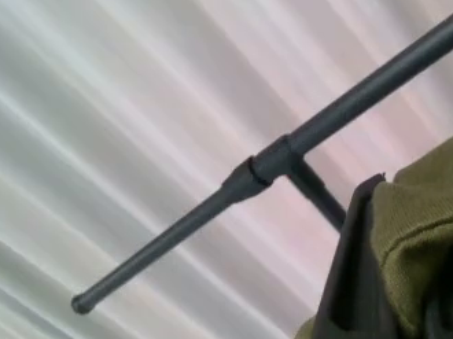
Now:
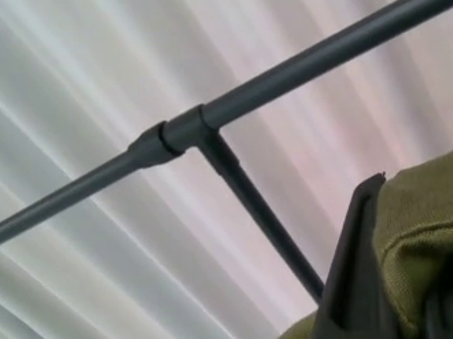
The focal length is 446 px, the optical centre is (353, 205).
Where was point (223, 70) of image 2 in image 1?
[278, 106]
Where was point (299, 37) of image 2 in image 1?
[347, 63]
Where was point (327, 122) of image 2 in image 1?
[382, 140]
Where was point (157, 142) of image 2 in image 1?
[248, 175]
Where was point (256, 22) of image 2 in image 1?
[304, 56]
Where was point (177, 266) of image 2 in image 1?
[256, 301]
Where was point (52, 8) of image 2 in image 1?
[122, 77]
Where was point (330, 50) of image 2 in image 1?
[401, 62]
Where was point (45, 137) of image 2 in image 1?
[126, 195]
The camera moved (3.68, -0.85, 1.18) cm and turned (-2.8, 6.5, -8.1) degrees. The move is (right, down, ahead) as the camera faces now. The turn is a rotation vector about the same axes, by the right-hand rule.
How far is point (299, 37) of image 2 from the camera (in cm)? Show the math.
Match in image 1: (347, 63)
Lens distortion: small
Without the rotation = (347, 63) rotated by (2.8, -6.5, 8.1) degrees = (318, 35)
Disparity in x = 318 - 299 = 19 px
Pixels from centre = 318 - 353 = -35 px
Depth = (focal length × move right - pixels from centre × move ahead) / disparity = (446 × 3.68 - (-35) × 1.18) / 19 = (1641.28 - (-41.3)) / 19 = 1682.58 / 19 = 88.6 cm
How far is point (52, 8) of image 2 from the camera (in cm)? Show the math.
Match in image 1: (122, 77)
Lens distortion: too large to triangulate
Depth by eye ≈ 84.8 cm
